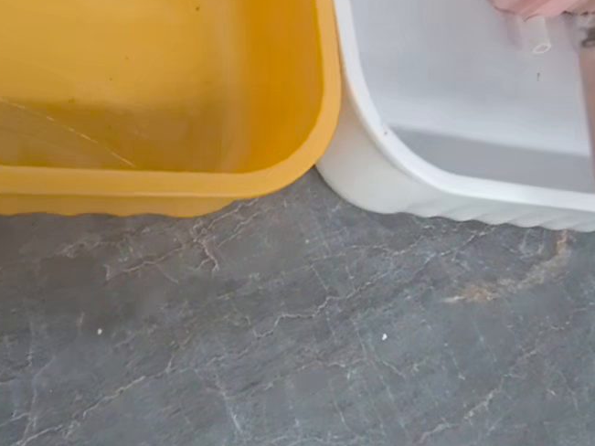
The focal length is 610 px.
Check if the spot at pixel (x=439, y=74) is closer to camera than the spot at pixel (x=321, y=31). (yes/no)
=> No
At what distance from the camera does the spot at pixel (x=541, y=144) appear (millimetres)? Digits only.
=> 394
So how far away from us is the spot at pixel (x=231, y=335) in this picture (millimetres)? Digits only.
=> 268
Tell me whether the spot at pixel (x=412, y=378) is closer to the camera than the spot at pixel (x=298, y=23). (yes/no)
=> No
